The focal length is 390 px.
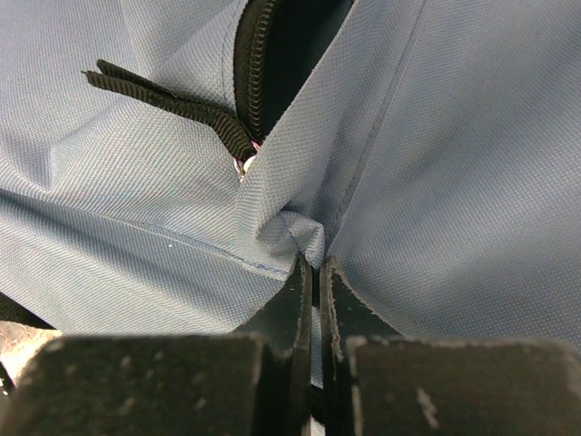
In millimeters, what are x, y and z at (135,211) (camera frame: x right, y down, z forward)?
(-61, -3, 161)

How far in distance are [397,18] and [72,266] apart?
172 millimetres

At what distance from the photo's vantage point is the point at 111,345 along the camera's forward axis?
35 millimetres

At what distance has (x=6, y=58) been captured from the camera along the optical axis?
0.178 m

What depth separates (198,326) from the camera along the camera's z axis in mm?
166

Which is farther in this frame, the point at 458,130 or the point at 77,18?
the point at 77,18

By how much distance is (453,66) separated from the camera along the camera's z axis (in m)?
0.141

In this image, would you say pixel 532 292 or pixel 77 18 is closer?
pixel 532 292

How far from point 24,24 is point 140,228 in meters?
0.101

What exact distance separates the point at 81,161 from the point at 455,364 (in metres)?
0.156

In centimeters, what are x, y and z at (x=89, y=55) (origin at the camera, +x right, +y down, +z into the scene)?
(-8.2, -6.7, 16.8)

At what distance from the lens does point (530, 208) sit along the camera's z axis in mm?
128

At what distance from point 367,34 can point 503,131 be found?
6.0 cm

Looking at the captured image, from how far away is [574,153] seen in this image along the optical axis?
125 millimetres

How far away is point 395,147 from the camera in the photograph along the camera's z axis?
0.484 ft

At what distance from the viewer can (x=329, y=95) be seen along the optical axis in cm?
13.1

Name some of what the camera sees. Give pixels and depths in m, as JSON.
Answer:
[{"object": "slider", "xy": [246, 163], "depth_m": 0.132}]
